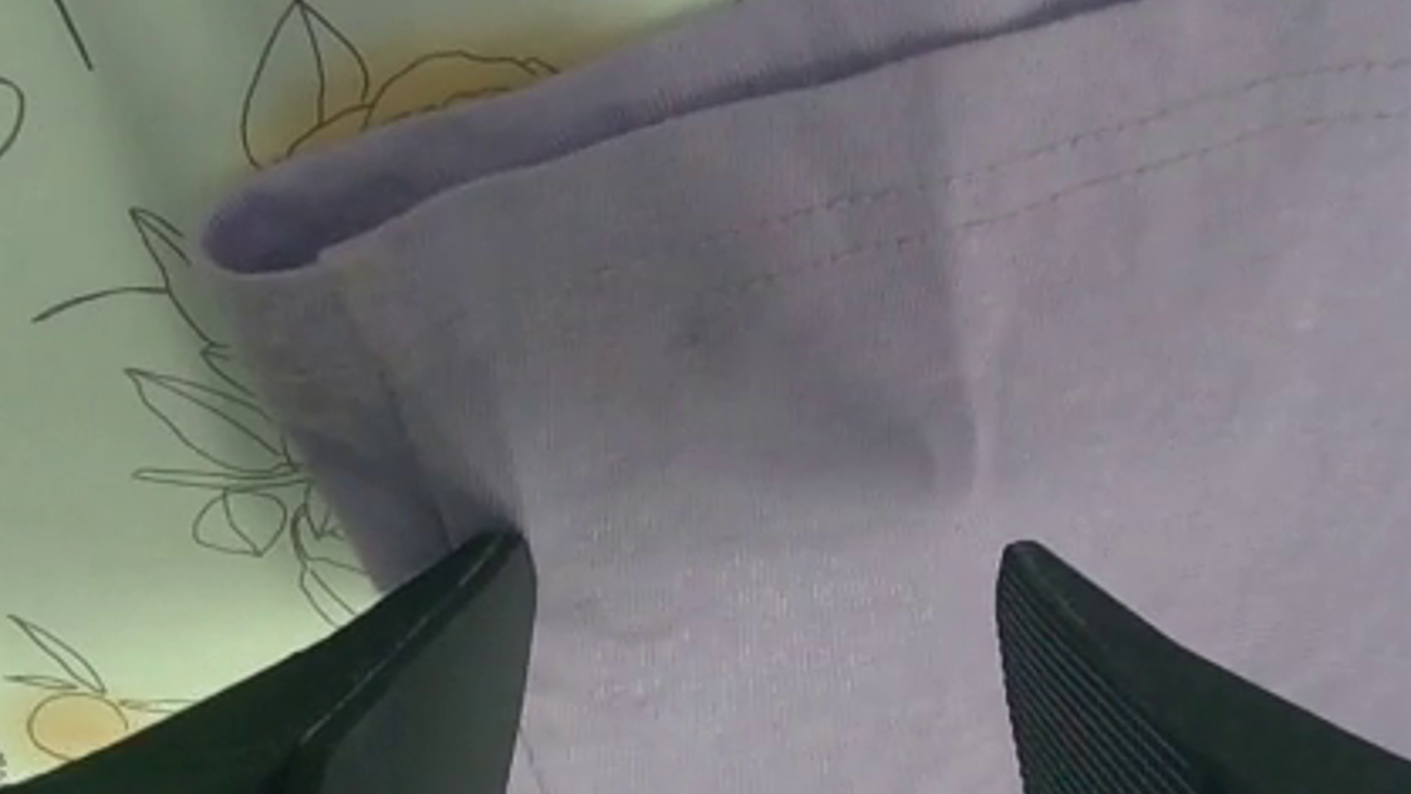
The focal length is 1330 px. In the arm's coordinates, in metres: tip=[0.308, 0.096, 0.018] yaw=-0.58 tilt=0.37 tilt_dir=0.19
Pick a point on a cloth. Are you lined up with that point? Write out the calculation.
Cloth: pixel (1324, 228)
Going straight down, the gripper lands at: (738, 534)
Offset right in the image: about 0.067 m
Offset up in the image: about 0.032 m
Image right, in the arm's axes = (cos(yaw), sin(yaw)) = (cos(-0.58), sin(-0.58)) = (0.836, -0.548)
Image up, in the arm's axes = (-sin(yaw), cos(yaw)) = (0.548, 0.836)
Move = offset right * image right + offset up * image up = 0.067 * (0.836, -0.548) + 0.032 * (0.548, 0.836) = (0.074, -0.010) m
Target = tip + move = (0.308, 0.096) + (0.074, -0.010) = (0.382, 0.086) m
Distance to move = sqrt(0.074^2 + (-0.010)^2) = 0.075 m
Lined up (within 0.02 m)? 0.075 >= 0.02, so no
